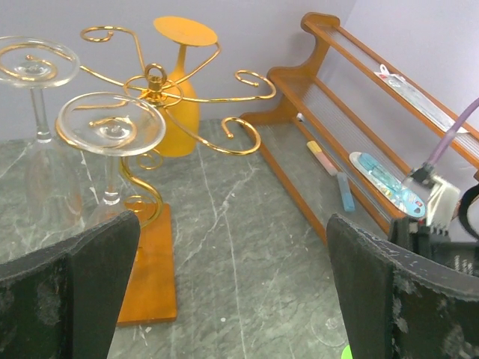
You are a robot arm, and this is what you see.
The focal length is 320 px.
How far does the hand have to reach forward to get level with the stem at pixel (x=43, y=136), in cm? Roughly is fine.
Along where the gripper points, the separation between its tips and the stem at pixel (x=43, y=136) is 14 centimeters.
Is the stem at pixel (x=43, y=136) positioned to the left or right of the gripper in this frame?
To reach the stem at pixel (x=43, y=136), the hand has to go left.
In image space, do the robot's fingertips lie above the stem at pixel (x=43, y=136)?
No.
